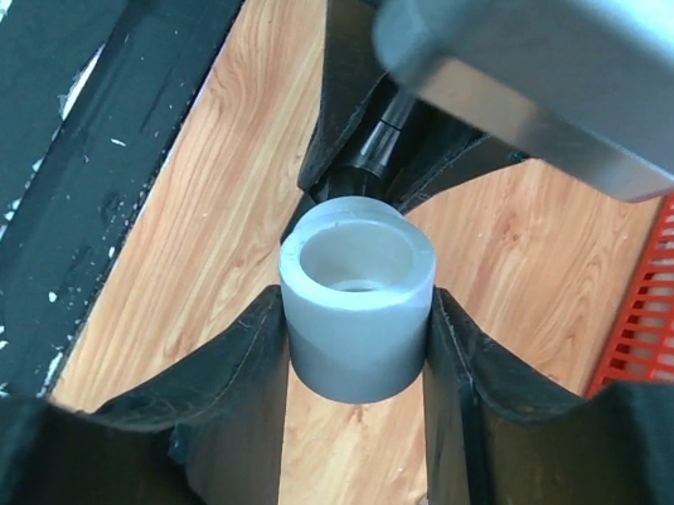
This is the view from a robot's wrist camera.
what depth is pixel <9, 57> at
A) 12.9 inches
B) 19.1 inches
A
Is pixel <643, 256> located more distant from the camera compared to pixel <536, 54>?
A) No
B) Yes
B
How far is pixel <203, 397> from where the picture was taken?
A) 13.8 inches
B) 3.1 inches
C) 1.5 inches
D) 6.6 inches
B
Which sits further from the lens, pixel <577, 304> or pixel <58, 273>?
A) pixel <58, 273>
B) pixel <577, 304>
B
